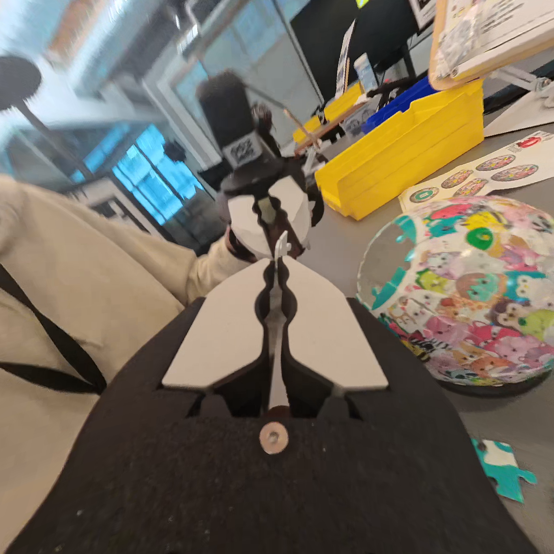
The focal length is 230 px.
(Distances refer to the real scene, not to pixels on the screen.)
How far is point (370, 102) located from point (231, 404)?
5.390 feet

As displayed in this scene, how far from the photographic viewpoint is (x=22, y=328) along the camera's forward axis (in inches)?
9.33

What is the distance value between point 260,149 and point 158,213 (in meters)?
5.14

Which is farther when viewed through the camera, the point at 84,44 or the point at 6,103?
the point at 84,44

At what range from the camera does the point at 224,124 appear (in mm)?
223

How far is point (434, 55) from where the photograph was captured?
433mm

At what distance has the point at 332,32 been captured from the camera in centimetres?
280.5

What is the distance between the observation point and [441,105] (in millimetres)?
488

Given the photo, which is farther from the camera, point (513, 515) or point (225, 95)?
point (225, 95)

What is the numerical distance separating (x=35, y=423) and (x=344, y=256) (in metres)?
0.44

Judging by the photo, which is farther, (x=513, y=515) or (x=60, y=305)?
(x=60, y=305)

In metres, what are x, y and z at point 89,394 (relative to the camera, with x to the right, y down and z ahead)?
(-0.203, 0.127, 0.251)

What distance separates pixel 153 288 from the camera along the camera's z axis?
38.0 centimetres

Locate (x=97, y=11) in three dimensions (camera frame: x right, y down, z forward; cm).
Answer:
(-185.0, -272.9, 239.4)

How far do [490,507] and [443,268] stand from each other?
0.10m

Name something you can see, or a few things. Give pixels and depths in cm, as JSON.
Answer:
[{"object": "printed sheet", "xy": [479, 177], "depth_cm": 35.6}, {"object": "table", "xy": [469, 413], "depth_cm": 16.7}, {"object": "yellow bin", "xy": [404, 162], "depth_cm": 44.0}]

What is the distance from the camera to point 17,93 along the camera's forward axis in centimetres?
121.7

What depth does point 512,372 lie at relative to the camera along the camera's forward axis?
121 millimetres
